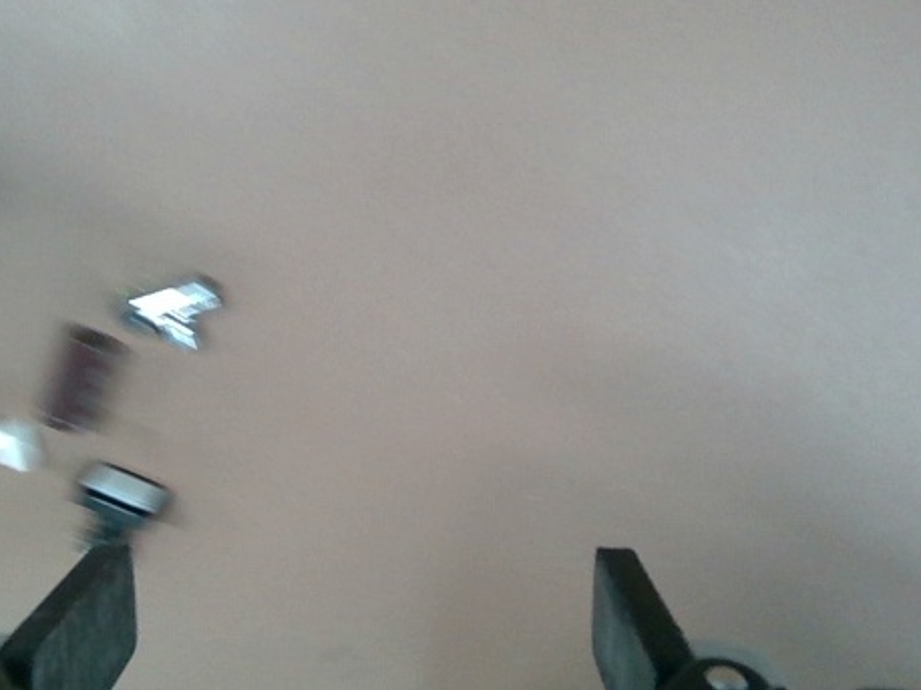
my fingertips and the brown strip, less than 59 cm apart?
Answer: yes
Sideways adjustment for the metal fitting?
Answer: Should be 13.5 cm left.
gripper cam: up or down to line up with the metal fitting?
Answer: Go up.
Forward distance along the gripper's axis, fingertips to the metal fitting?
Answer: Estimated 32.1 cm.
